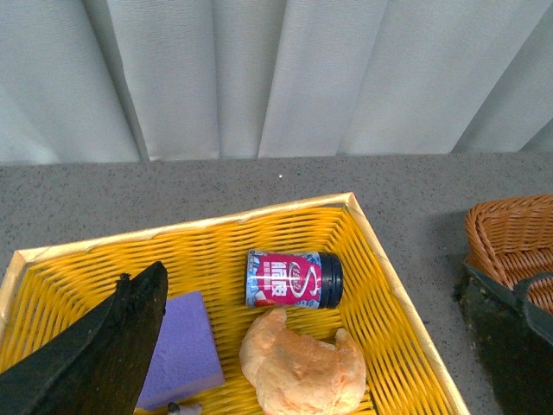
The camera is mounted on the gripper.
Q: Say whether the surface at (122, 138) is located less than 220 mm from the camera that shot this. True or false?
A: False.
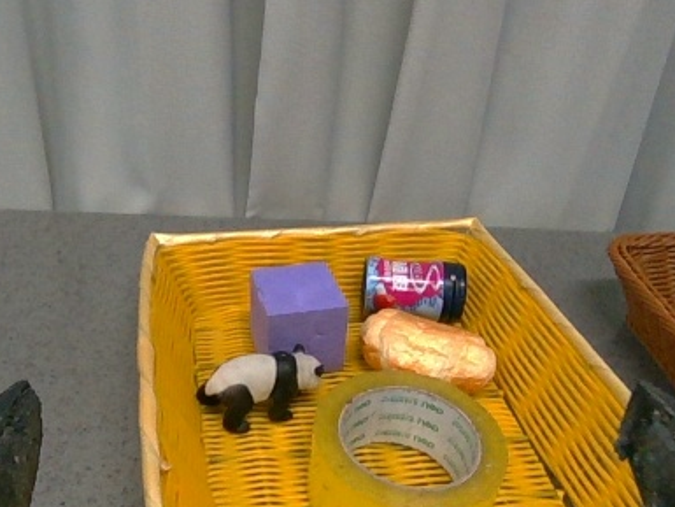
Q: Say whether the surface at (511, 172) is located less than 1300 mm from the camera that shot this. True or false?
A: True.
